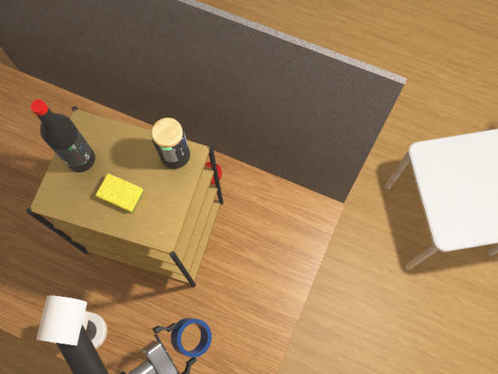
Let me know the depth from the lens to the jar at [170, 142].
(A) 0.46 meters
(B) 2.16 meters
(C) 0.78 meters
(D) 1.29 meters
D
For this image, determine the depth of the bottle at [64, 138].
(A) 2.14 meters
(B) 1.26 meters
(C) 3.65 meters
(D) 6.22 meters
B
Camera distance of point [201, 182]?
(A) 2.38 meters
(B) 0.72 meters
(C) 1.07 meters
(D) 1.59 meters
D
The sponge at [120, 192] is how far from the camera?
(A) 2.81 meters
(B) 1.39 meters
B
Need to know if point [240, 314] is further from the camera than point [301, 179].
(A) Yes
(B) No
B
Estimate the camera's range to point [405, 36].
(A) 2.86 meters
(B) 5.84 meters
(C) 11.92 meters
A
